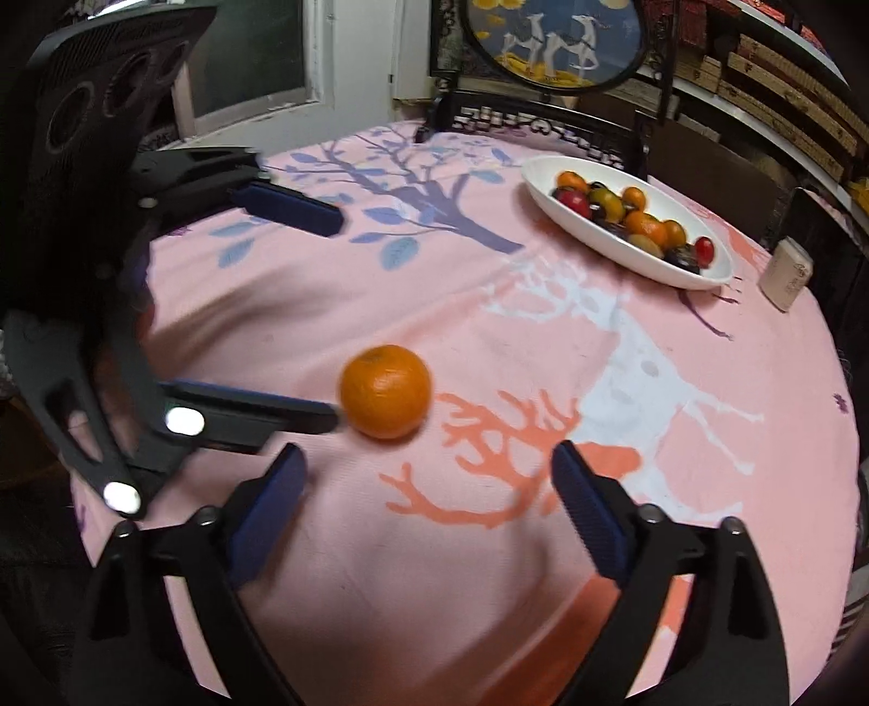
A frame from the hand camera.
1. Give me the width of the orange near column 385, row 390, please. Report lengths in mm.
Roughly 40 mm
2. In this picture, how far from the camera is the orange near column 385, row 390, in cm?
Roughly 12.8 cm
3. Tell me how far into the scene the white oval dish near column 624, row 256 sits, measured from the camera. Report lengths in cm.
Roughly 21.9 cm
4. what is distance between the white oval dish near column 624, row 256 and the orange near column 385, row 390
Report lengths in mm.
Roughly 212 mm
